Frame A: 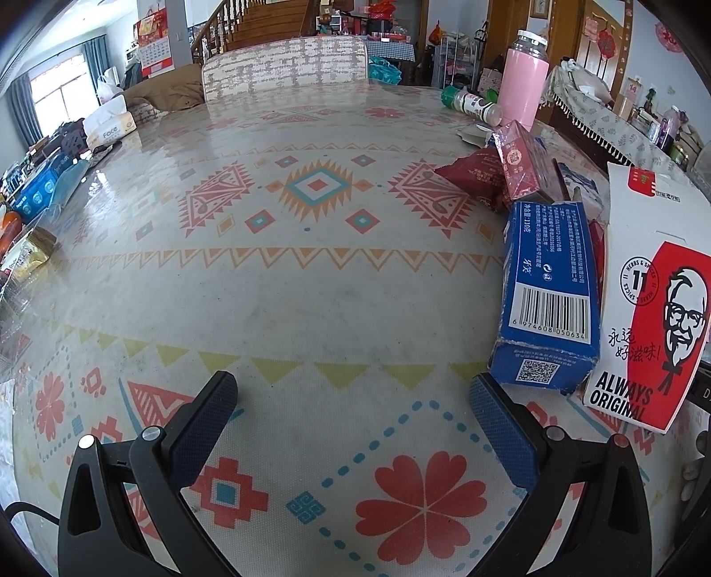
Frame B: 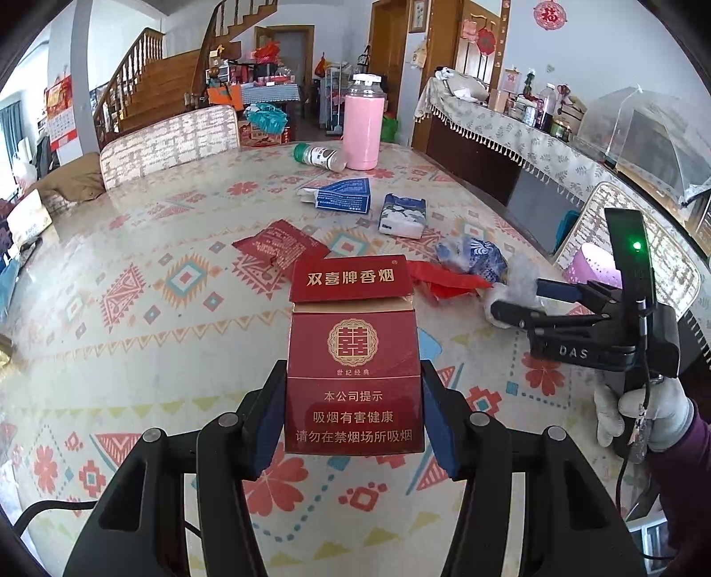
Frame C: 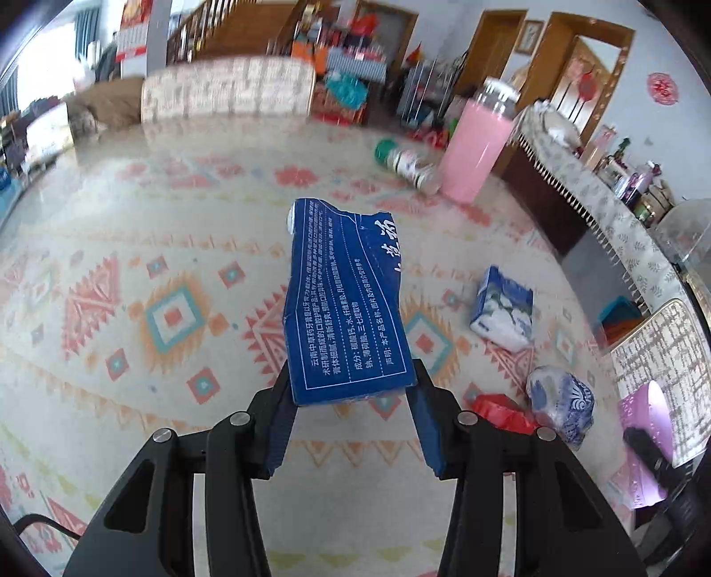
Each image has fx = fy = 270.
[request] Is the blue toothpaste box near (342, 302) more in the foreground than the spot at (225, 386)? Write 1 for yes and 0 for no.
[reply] 1
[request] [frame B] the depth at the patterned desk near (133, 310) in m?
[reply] 0.220 meters
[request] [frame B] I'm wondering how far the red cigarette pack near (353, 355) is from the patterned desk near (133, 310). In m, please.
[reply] 0.259 meters
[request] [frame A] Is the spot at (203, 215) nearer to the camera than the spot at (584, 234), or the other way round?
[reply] the spot at (584, 234)
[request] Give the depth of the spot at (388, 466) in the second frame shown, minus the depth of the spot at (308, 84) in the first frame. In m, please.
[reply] -0.346 meters
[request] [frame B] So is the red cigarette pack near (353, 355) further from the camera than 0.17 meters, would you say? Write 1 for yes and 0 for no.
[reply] 0
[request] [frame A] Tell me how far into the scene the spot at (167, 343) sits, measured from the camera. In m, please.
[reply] 0.123 meters
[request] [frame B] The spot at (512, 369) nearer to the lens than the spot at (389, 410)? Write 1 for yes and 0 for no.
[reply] 0
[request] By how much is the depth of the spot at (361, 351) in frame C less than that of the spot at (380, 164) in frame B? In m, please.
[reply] 0.409 meters
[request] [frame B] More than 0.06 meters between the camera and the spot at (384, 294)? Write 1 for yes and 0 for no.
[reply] 1
